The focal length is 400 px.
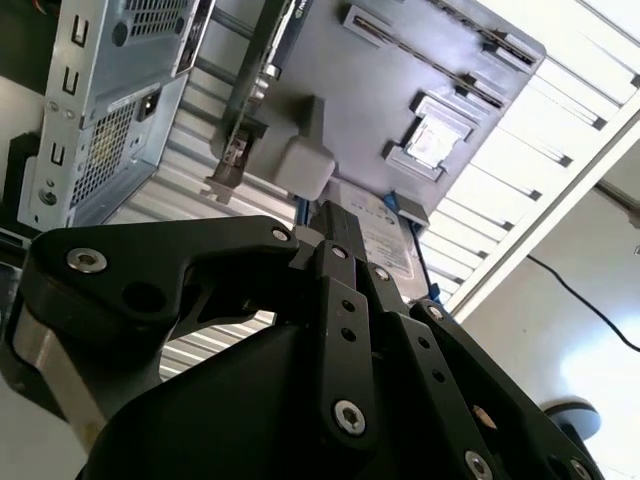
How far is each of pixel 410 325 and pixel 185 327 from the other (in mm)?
53

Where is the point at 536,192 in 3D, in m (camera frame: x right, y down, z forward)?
(0.213, -0.046, 0.384)

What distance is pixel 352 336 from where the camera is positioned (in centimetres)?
8.3

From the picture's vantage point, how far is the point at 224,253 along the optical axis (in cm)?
9.4

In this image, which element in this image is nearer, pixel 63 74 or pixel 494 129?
pixel 63 74

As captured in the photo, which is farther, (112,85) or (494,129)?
(494,129)

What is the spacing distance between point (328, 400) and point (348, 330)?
0.022 metres

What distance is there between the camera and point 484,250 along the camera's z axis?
420 millimetres

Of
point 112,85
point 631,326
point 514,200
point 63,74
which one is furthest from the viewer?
point 631,326

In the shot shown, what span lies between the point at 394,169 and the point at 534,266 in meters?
1.272

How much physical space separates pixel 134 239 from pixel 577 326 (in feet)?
6.125

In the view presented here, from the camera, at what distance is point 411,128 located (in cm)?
34.4

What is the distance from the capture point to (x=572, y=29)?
1.011 ft

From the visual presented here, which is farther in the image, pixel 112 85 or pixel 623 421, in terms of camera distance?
pixel 623 421

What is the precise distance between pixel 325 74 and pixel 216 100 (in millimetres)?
98

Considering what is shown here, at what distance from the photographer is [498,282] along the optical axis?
17.33 inches

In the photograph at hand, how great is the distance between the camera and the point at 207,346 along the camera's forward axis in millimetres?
496

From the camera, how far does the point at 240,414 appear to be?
0.062 m

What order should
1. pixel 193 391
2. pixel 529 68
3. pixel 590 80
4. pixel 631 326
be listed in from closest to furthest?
pixel 193 391, pixel 529 68, pixel 590 80, pixel 631 326

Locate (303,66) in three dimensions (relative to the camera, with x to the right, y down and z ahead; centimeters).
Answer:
(-1.2, -14.0, 31.9)

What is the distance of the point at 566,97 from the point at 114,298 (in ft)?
1.273

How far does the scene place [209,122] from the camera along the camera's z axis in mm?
353

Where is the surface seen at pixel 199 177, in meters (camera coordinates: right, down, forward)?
(-0.115, -0.060, 0.380)
